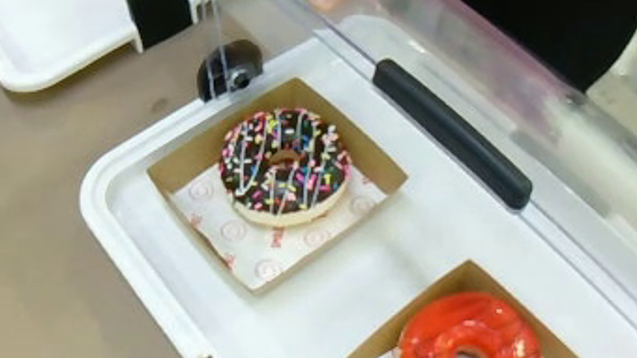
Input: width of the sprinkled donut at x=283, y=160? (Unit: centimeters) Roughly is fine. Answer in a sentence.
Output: Edge to edge, the sprinkled donut at x=283, y=160 spans 9 cm.
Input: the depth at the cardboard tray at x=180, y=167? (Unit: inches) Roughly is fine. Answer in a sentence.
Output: Looking through the camera, the cardboard tray at x=180, y=167 is about 20 in away.
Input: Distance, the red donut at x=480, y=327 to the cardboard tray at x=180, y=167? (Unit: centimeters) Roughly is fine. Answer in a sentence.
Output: The real-world distance between the red donut at x=480, y=327 and the cardboard tray at x=180, y=167 is approximately 24 cm.
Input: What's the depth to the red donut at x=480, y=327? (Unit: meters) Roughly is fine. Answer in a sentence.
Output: Measured from the camera, the red donut at x=480, y=327 is 0.41 m away.
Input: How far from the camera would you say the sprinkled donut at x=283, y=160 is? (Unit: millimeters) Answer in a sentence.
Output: The sprinkled donut at x=283, y=160 lies at roughly 479 mm from the camera.
